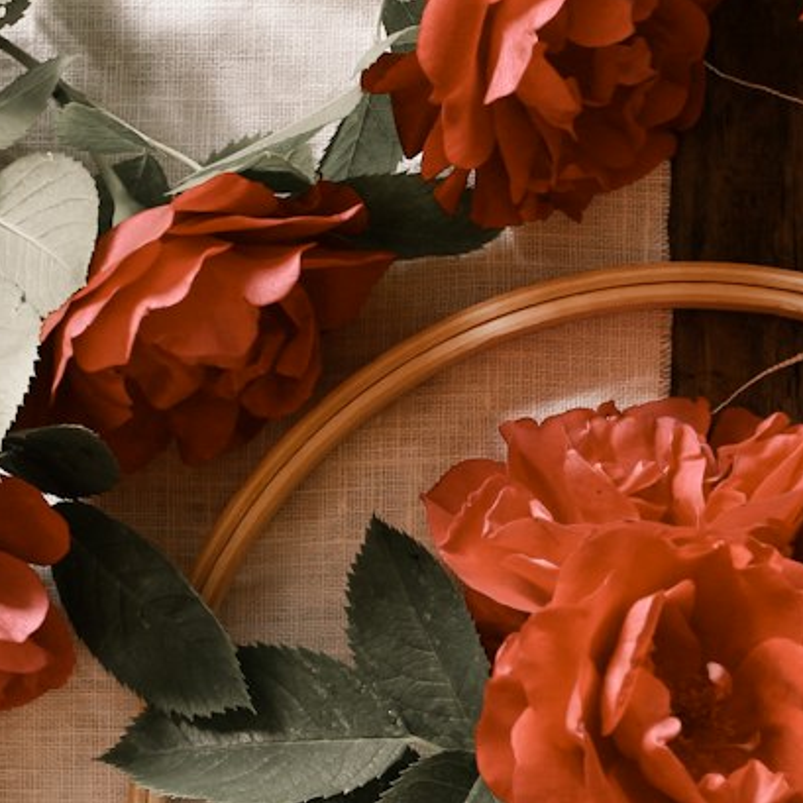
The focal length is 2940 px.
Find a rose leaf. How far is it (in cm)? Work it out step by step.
Pixel: (269, 735)
Endpoints: (108, 762), (395, 719)
Span in pixels = sqrt((395 - 108)^2 + (762 - 719)^2) = 290 px
Physical span ≈ 5.4 cm
Distance from the camera = focal length * physical span / span in pixels = 2940 * 5.4 / 290 = 54.7 cm
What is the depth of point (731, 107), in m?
0.570
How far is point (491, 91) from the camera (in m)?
0.501
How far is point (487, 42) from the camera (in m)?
0.505
